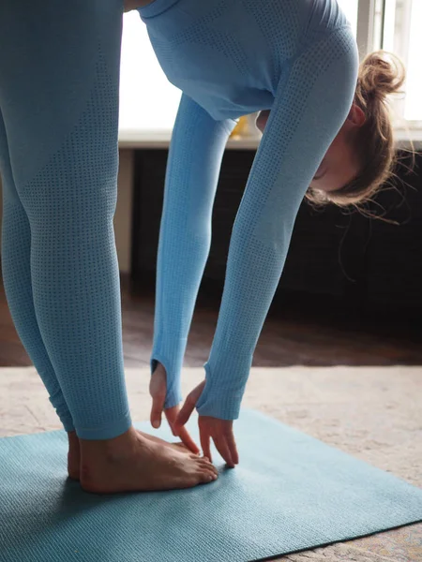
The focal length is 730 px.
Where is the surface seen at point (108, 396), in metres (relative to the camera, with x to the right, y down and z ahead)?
(-0.14, 0.16, 1.02)

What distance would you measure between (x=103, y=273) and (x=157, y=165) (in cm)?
309

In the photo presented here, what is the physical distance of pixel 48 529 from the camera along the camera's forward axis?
98 cm

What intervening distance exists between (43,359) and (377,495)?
0.58m

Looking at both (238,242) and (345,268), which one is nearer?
(238,242)

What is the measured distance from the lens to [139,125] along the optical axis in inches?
171

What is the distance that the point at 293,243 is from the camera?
10.6 feet

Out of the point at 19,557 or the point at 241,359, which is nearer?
the point at 19,557

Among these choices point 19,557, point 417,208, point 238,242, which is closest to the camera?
point 19,557

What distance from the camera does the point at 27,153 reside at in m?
0.94

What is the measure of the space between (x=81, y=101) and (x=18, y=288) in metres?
0.32

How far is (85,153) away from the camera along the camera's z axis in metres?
0.94

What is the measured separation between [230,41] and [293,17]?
93mm

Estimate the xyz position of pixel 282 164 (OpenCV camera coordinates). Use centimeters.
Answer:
(10, -17, 106)

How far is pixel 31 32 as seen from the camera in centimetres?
89

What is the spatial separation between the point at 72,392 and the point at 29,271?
208mm

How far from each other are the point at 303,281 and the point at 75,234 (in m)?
2.36

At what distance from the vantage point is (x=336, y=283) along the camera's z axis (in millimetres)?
3127

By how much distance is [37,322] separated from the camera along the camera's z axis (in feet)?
3.33

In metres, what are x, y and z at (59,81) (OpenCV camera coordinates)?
(-0.19, -0.25, 0.91)

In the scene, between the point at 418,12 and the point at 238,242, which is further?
the point at 418,12

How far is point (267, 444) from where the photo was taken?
4.66ft

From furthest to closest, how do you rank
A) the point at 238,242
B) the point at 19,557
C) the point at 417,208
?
the point at 417,208, the point at 238,242, the point at 19,557
